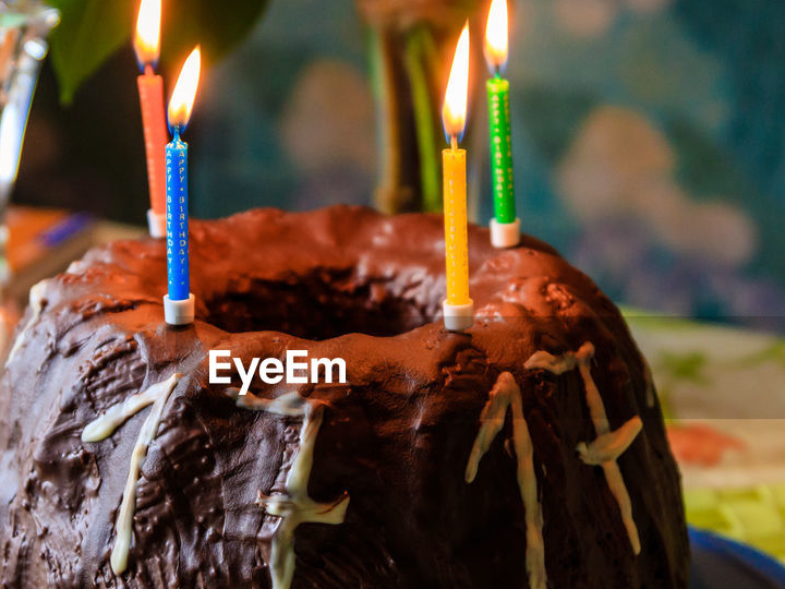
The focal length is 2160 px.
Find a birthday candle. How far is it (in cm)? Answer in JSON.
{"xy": [455, 195], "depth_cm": 67.2}
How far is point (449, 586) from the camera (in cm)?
65.8
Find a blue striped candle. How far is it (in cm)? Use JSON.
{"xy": [177, 220], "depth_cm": 66.7}
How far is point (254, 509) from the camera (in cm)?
65.3
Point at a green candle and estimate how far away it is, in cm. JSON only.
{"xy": [499, 125], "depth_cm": 70.5}
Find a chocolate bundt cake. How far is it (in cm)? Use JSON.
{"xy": [324, 480], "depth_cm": 64.9}
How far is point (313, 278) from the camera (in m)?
0.754
